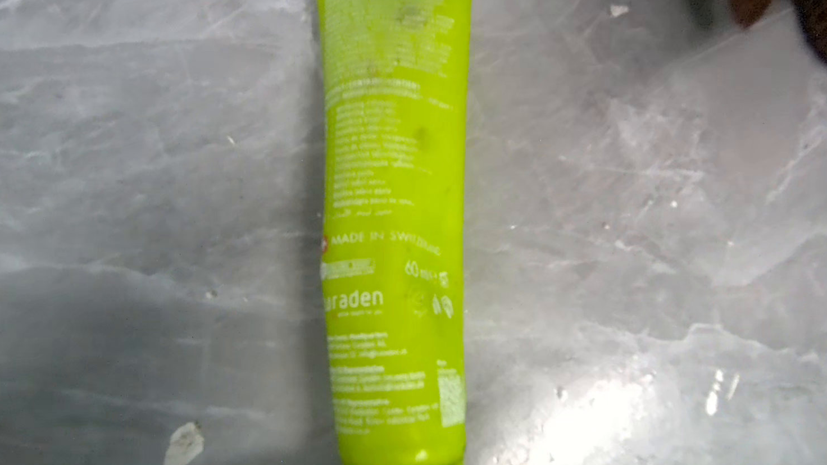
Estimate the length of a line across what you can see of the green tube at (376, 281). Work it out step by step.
Physical size ~ 3.4 cm
Opposite edges: (321, 282), (463, 280)
Size in the image = sqrt((463 - 321)**2 + (282 - 280)**2) = 142 px
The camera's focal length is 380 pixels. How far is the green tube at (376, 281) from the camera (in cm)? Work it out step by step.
Depth = focal length * physical size / size in the image = 380 * 3.4 / 142 = 9.1 cm
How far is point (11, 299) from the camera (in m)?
0.101
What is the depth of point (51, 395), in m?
0.099
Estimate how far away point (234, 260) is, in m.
0.105
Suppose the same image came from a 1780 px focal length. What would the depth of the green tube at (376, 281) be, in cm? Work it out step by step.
Depth = focal length * physical size / size in the image = 1780 * 3.4 / 142 = 42.6 cm
